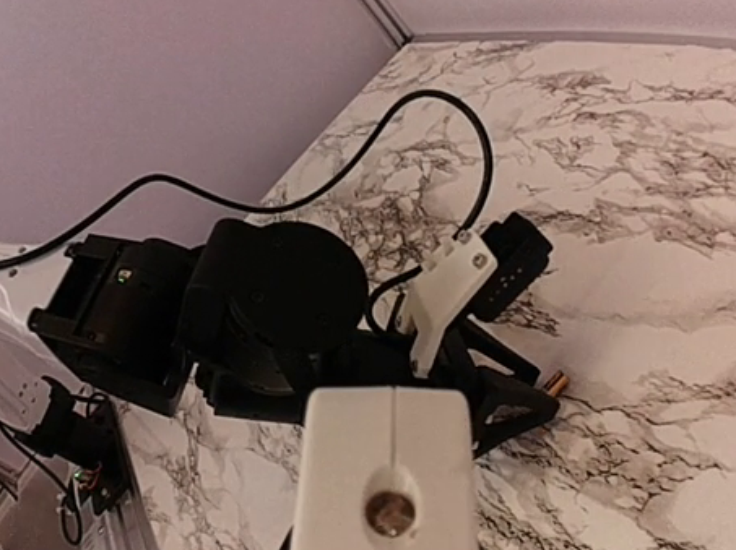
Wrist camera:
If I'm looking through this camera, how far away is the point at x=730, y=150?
14.2 inches
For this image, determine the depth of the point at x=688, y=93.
16.5 inches
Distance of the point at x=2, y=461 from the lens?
30.7 inches
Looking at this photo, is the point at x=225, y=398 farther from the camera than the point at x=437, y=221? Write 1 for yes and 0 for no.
0
